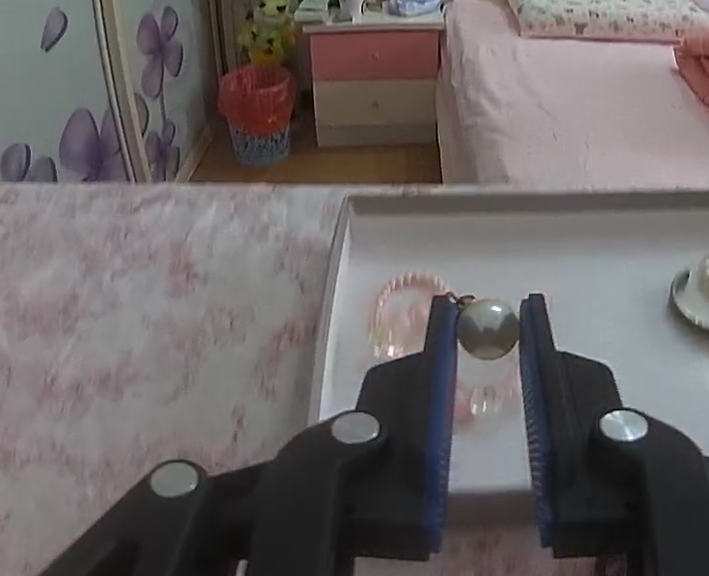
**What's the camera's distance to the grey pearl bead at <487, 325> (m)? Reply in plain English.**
Approximately 0.121 metres.

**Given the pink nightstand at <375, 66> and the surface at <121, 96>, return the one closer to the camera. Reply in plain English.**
I'd say the surface at <121, 96>.

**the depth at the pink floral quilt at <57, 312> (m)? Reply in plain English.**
The depth is 0.349 metres.

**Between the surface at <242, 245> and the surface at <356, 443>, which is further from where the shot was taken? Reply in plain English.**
The surface at <242, 245>, by depth.

